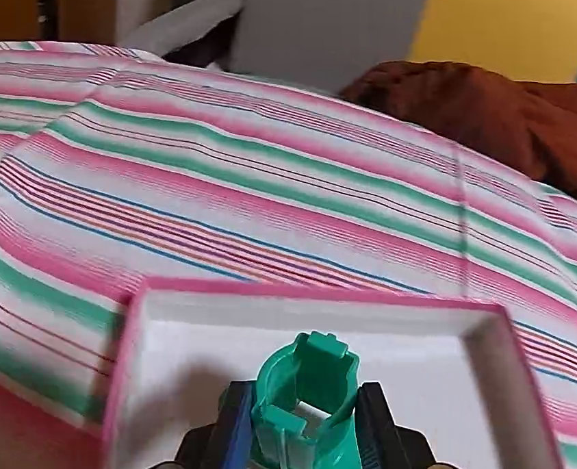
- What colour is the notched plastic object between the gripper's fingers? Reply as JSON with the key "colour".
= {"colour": "green"}
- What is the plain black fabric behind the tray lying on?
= The fabric is striped, not plain black.
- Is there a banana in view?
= No, there is no banana in view.
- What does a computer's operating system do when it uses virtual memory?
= It uses part of the storage drive as if it were extra RAM.
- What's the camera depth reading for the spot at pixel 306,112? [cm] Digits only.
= 38.1
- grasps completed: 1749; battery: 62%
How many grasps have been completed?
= 1749 grasps
